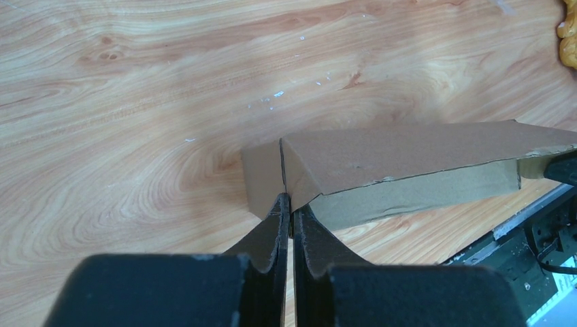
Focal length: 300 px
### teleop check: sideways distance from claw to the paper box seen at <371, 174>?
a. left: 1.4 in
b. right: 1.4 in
b. right: 1.4 in

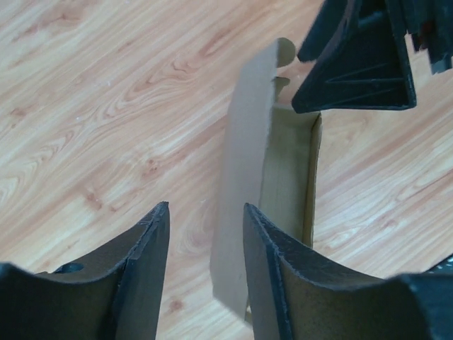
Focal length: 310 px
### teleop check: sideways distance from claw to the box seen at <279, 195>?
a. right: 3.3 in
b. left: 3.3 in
a. right: 3.3 in

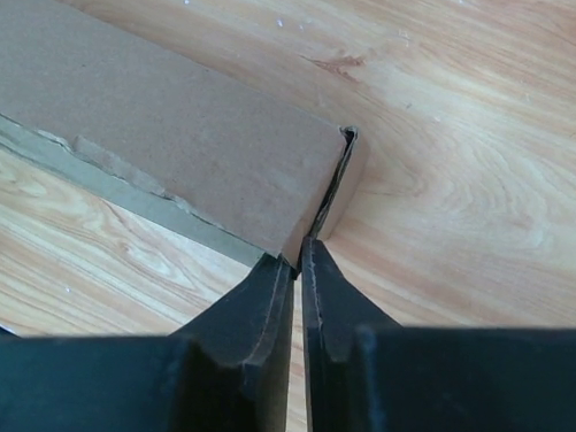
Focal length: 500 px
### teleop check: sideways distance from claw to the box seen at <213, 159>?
left: 0.7 in

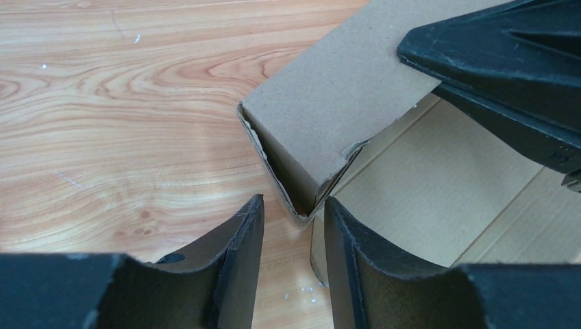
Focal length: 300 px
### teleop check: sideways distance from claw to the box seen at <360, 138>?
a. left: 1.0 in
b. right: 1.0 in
b. right: 1.0 in

